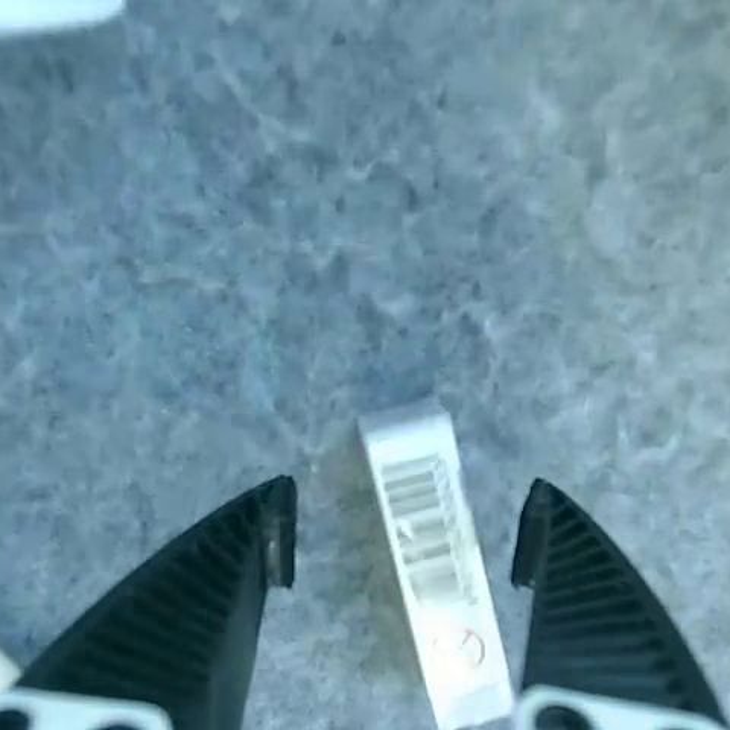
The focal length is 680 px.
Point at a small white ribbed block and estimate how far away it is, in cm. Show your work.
Pixel: (428, 564)
Edges: (397, 576), (481, 556)
Size in pixels = √((481 − 397)² + (576 − 556)²) = 86 px
True size ≈ 1.6 cm
Distance from the camera = focal length × true size / size in pixels = 680 × 1.6 / 86 = 12.7 cm
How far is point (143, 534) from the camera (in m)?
0.135
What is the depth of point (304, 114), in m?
0.122
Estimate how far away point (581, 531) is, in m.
0.108
